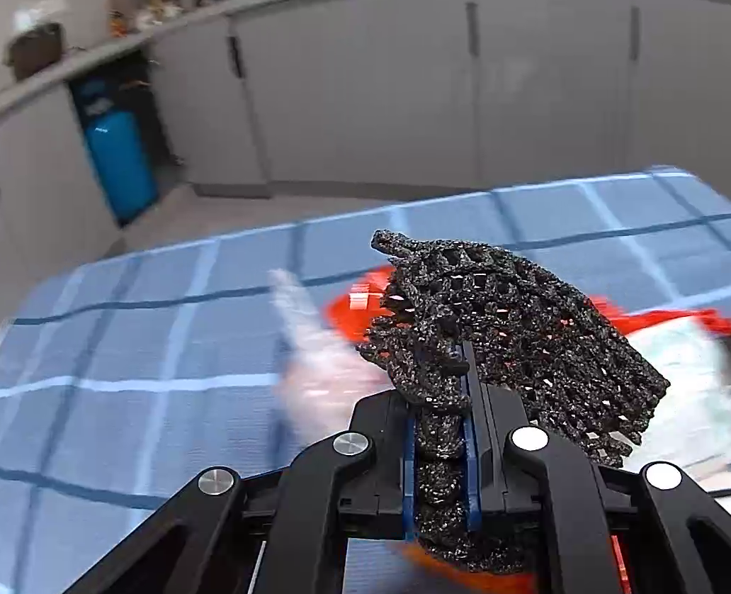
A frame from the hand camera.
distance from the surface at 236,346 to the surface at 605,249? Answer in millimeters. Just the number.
328
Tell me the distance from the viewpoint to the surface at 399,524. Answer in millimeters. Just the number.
69
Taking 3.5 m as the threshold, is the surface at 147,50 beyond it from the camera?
no
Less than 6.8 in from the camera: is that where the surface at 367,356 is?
yes
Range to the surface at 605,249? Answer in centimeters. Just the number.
34.8
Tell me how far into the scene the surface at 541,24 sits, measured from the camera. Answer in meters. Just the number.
0.885
